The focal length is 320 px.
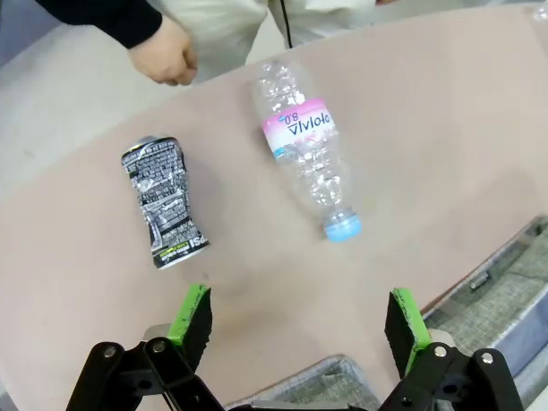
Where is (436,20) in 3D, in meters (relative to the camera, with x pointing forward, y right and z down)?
(0.387, 0.241, -0.279)

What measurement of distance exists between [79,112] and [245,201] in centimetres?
116.3

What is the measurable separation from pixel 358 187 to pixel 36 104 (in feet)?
4.60

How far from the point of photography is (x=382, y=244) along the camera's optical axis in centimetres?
34.1

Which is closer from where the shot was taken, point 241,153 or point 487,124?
point 241,153

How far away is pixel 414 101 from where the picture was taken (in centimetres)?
36.3

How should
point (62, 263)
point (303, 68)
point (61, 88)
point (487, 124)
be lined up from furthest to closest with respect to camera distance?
point (61, 88) > point (487, 124) > point (303, 68) > point (62, 263)

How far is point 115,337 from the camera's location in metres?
0.28

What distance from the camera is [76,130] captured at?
1106 mm

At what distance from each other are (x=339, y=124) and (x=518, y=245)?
24.6 cm

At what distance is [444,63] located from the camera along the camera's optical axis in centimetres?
38.1

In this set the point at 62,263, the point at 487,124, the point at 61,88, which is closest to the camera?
the point at 62,263

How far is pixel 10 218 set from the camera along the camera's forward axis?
0.859 feet

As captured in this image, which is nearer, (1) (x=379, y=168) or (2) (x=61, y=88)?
(1) (x=379, y=168)

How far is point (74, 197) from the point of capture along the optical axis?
0.918 ft

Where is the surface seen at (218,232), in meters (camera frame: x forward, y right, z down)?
(0.307, -0.054, 0.026)

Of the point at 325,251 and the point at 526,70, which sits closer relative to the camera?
the point at 325,251

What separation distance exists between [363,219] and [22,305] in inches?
15.01

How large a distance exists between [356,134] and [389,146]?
42 mm

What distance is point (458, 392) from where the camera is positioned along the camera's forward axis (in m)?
0.09

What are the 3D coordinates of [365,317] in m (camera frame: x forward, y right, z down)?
(0.332, 0.101, 0.122)

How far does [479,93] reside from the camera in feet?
1.29

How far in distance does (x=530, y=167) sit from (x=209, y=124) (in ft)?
1.61
